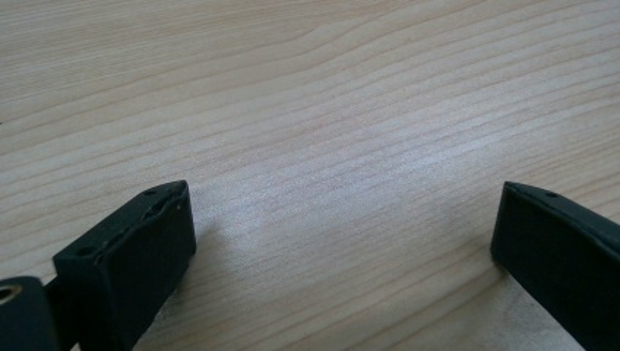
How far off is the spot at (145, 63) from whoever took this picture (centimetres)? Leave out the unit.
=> 13.3
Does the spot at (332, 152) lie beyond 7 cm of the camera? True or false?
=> true
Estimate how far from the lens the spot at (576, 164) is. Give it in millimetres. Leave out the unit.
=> 110
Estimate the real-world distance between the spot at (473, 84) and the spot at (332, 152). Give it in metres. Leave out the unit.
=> 0.065
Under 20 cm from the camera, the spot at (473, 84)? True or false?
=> true
